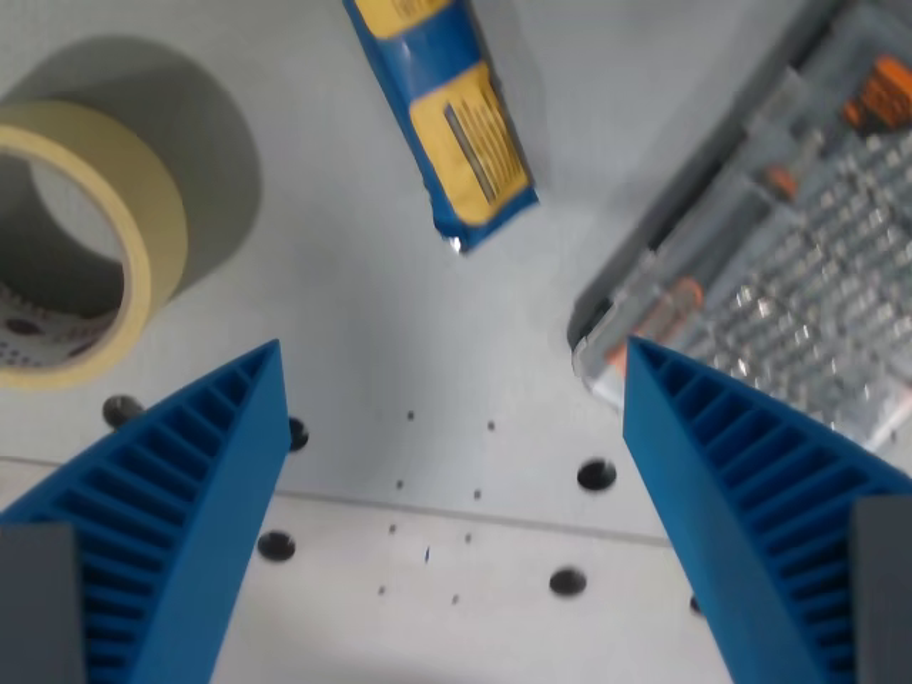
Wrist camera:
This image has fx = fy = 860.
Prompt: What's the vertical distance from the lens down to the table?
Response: 332 mm

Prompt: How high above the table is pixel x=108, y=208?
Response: 49 mm

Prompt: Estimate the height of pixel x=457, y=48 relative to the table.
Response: 27 mm

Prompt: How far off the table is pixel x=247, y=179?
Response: 0 mm

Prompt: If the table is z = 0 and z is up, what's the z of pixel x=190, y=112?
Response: 0 mm

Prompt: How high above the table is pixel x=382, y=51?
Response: 26 mm

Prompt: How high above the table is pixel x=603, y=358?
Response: 15 mm

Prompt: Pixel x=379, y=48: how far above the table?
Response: 25 mm

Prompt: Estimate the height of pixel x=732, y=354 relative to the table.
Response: 18 mm

